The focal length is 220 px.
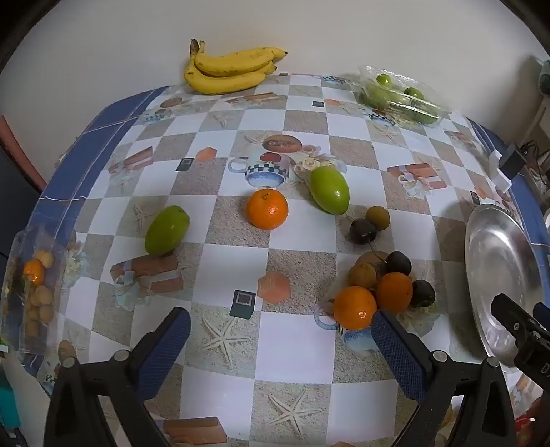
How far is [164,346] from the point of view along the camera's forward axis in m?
0.07

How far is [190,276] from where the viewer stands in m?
0.20

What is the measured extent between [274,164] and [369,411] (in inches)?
11.24

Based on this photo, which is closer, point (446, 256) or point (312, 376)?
point (312, 376)

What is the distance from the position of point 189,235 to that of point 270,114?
0.759 ft

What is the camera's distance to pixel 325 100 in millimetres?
349

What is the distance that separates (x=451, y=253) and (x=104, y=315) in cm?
40.7

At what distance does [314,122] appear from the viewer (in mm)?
310

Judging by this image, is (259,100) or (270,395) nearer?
(270,395)

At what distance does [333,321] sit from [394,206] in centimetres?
15.2

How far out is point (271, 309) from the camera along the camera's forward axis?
179mm

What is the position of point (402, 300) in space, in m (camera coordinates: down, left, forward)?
(0.062, -0.107, 0.153)

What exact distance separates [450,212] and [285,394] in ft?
0.96

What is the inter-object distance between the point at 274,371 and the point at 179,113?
42.5cm

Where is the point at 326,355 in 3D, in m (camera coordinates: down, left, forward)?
(0.110, -0.044, 0.156)

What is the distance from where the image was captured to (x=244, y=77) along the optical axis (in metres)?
0.36

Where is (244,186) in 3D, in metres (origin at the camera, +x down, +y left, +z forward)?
(-0.043, 0.035, 0.249)

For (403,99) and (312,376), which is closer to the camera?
(312,376)

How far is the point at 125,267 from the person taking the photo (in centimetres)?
20.1

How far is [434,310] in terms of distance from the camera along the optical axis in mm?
167

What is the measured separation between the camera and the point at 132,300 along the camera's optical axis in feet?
0.60

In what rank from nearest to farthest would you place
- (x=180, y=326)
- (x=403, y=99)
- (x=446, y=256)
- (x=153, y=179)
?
(x=180, y=326) < (x=446, y=256) < (x=153, y=179) < (x=403, y=99)

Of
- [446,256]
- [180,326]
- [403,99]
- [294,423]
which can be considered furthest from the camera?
[403,99]
